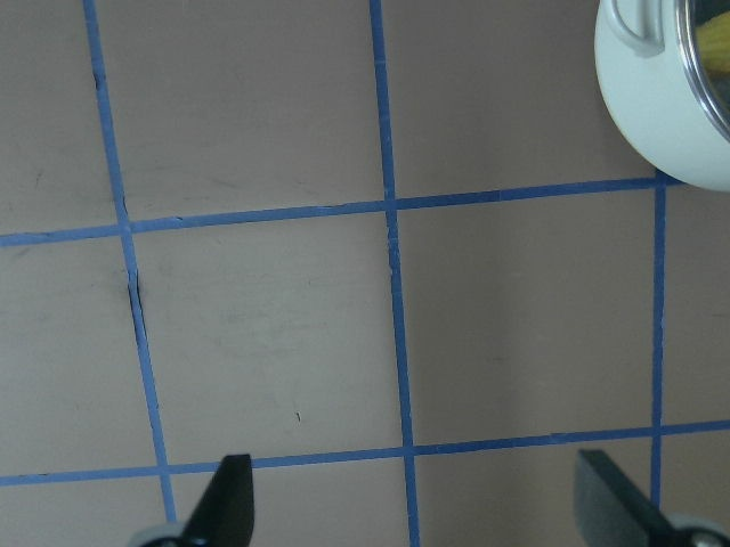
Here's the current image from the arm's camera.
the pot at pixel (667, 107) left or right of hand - Right
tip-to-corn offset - Right 9.2 inches, up 8.1 inches and forward 9.2 inches
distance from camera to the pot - 14.1 inches
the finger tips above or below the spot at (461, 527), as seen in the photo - Above
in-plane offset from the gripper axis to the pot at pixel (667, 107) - Right 7.5 inches and up 5.9 inches
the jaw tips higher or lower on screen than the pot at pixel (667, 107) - Lower
